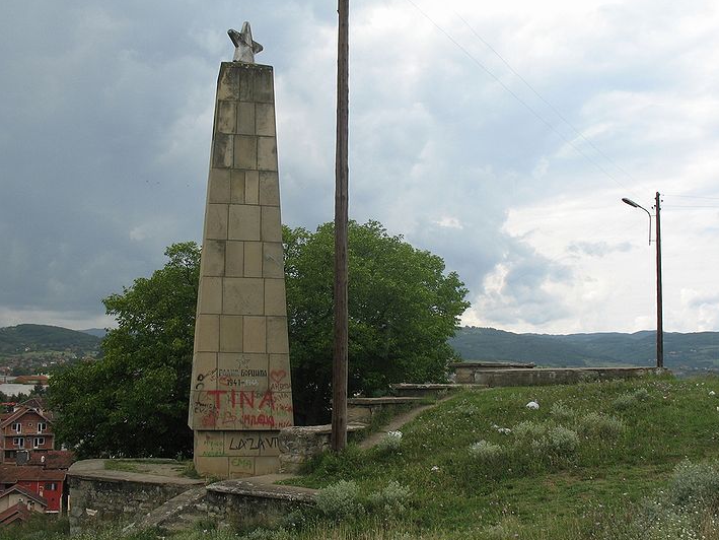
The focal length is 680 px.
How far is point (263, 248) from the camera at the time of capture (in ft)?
48.6

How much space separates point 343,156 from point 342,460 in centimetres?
552

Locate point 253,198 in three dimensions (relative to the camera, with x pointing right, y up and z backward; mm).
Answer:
(-2341, 1569, -14933)

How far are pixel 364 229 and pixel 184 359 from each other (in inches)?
456

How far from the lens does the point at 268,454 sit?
14.3m

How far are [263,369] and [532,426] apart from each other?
19.0 ft

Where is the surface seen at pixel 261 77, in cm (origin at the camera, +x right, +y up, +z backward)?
(-221, 431, -1530)

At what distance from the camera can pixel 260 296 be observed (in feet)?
48.2

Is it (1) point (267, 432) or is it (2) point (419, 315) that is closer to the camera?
(1) point (267, 432)

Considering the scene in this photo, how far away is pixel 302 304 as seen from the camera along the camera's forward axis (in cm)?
2393

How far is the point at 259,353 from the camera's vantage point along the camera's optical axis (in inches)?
569

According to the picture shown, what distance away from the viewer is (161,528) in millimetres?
11057

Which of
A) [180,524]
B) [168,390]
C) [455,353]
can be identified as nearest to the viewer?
[180,524]

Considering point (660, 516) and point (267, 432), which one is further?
point (267, 432)

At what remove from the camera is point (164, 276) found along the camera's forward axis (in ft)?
86.0

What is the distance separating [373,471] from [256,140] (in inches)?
304

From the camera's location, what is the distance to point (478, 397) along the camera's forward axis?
15870 mm

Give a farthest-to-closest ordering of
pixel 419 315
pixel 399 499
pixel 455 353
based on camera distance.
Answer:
pixel 455 353 > pixel 419 315 > pixel 399 499

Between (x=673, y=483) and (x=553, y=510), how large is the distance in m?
1.44

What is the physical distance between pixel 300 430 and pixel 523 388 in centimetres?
679

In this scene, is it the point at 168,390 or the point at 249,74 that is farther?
the point at 168,390

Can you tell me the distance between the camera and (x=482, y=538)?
692cm

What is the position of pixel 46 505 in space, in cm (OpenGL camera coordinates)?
(-2514, -1892, -5397)
